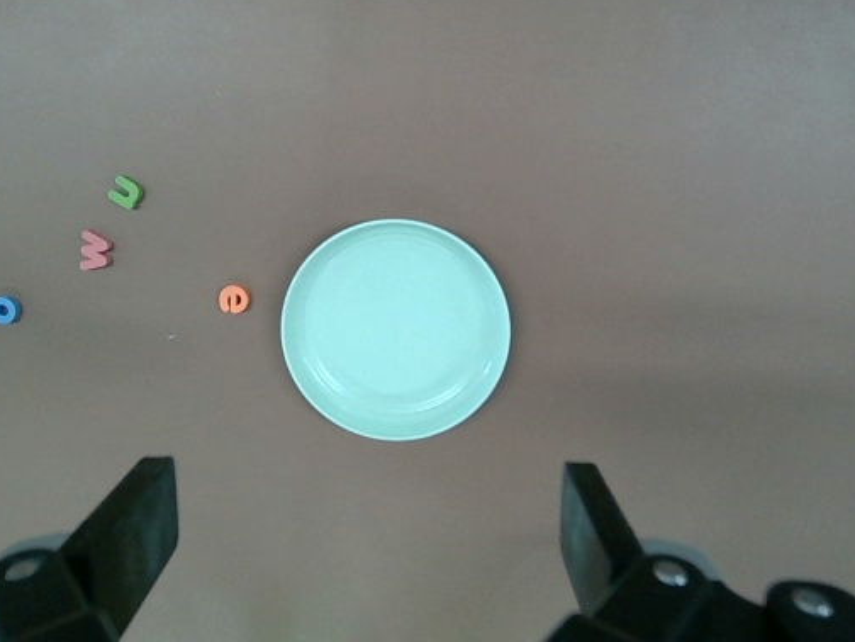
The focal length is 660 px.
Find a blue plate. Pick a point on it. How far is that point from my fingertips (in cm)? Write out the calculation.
Where the fingertips would meet: at (374, 476), depth ≈ 16.4 cm
Blue plate: at (397, 332), depth ≈ 58.9 cm
Forward = object depth - fingertip depth = 58.9 - 16.4 = 42.5 cm
Right of the fingertips ≈ -0.7 cm
Down from the fingertips ≈ 2.5 cm
Distance = sqrt(forward^2 + right^2 + down^2) = sqrt(42.5^2 + (-0.7)^2 + 2.5^2) = 42.6 cm
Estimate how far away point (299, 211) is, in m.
0.58
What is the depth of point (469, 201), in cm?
57.2
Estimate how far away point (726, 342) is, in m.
0.59
